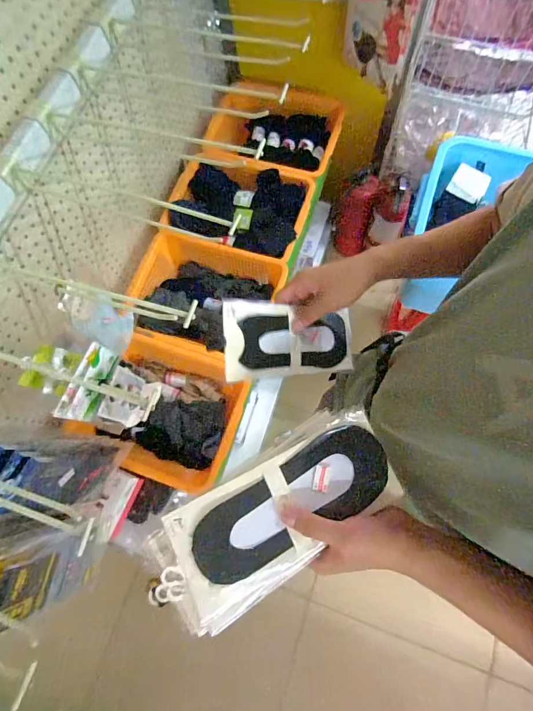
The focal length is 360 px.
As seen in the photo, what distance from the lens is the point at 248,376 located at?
1.442 ft

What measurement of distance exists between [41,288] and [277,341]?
1.799ft

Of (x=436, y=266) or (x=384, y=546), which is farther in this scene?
(x=436, y=266)

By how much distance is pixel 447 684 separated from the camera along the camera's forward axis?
4.994 ft

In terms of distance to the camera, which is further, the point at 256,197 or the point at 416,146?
the point at 416,146

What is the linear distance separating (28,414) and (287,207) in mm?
803

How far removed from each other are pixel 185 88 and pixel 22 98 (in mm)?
505

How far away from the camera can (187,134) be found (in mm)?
1066

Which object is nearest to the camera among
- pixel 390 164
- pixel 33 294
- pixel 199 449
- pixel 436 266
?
pixel 436 266

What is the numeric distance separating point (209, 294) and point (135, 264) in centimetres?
23.0

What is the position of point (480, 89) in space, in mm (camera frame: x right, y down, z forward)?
(578, -718, 906)

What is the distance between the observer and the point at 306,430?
1.299ft

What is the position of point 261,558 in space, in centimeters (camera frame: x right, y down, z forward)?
(-0.2, 18.1, 33.9)

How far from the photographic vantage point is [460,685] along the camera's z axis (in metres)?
1.530

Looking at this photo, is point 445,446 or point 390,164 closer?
point 445,446

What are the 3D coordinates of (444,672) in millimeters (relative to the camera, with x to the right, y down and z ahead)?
(751, 1304, 1541)

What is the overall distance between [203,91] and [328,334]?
90.0 cm

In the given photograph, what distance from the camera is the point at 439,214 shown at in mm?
893

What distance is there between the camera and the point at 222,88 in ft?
3.325

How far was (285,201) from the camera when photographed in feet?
3.251

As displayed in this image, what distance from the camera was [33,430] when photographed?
2.694 ft

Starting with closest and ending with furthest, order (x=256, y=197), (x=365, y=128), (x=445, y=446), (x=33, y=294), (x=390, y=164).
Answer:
1. (x=445, y=446)
2. (x=33, y=294)
3. (x=256, y=197)
4. (x=365, y=128)
5. (x=390, y=164)

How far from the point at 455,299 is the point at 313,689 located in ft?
5.771
